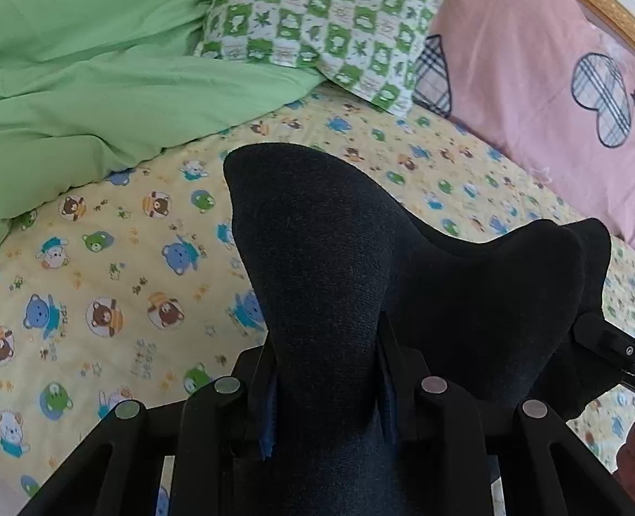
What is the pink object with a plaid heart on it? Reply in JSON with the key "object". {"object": "pillow"}
Is the camera more than 40mm away from point (279, 460)? (Y/N) Y
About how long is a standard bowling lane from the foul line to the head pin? About 18 metres (60 feet).
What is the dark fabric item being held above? The dark fabric item is being held above a bed sheet printed with cartoon animals.
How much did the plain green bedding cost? Can't tell from the photo.
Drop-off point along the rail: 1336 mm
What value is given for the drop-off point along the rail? The drop-off point along the rail is given as 1336 mm.
